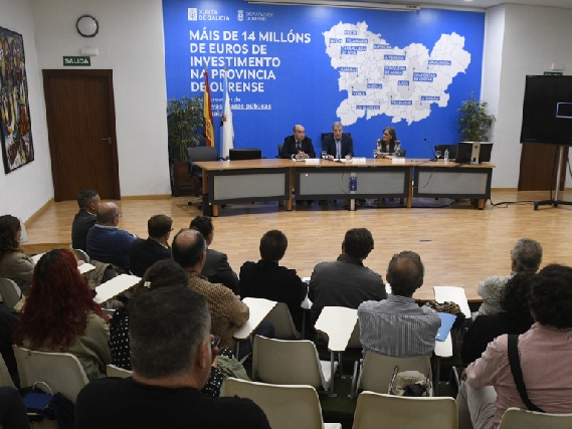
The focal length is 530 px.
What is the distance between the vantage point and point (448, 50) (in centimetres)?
1012

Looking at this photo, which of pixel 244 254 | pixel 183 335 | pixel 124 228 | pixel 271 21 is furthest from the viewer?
pixel 271 21

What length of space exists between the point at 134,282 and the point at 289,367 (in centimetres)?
128

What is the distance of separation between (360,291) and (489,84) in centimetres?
829

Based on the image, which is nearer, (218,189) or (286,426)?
(286,426)

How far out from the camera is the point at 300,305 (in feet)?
11.2

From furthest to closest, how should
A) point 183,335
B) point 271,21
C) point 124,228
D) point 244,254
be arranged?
point 271,21 > point 124,228 > point 244,254 > point 183,335

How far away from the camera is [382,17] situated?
9831 millimetres

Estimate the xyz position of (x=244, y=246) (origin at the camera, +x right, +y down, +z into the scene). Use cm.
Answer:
(-50, 39, 642)

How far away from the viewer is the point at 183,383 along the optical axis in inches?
48.3

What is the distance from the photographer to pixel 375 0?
970 centimetres

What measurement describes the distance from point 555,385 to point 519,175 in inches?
366

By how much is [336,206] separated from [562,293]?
6.83m

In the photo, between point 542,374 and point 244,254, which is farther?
point 244,254

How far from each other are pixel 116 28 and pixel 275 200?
3860 millimetres

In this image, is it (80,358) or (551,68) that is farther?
(551,68)

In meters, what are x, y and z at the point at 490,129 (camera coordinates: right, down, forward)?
(3.95, -1.65, 10.29)

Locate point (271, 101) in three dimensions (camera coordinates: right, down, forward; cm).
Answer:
(-26, -205, 971)

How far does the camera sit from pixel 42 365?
2251 mm

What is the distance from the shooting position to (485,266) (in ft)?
18.8

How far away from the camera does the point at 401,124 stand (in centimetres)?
1031

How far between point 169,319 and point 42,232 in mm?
6614

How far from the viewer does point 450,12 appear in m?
10.0
